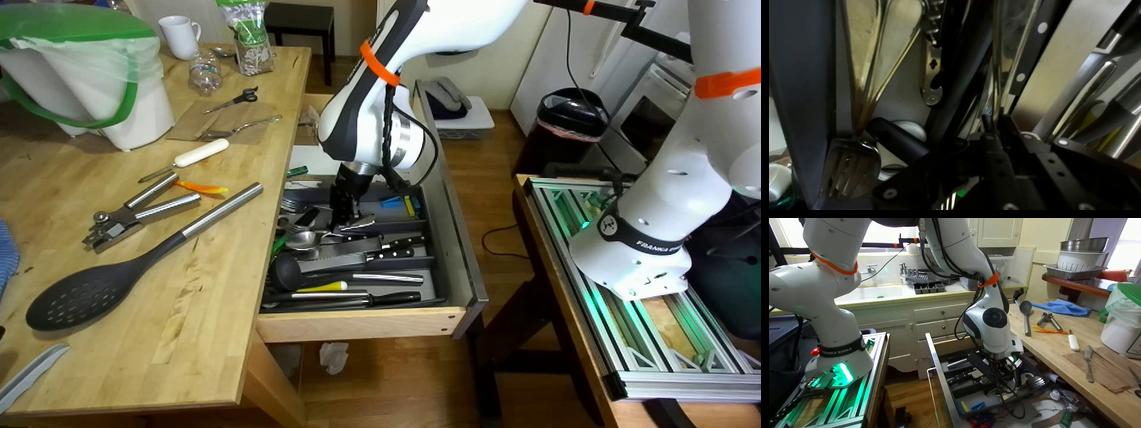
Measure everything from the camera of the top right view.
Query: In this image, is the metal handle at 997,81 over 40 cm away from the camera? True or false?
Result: False.
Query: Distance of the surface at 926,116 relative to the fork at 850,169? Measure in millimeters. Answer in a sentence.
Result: The fork at 850,169 and the surface at 926,116 are 96 mm apart.
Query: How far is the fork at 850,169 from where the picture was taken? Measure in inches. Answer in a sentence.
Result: The fork at 850,169 has a depth from the camera of 8.6 in.
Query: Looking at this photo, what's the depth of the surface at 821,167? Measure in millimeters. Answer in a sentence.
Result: Measured from the camera, the surface at 821,167 is 207 mm away.
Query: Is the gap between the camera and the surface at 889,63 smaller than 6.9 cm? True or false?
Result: False.
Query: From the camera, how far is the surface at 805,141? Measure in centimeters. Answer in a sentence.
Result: The surface at 805,141 is at a depth of 16.4 cm.
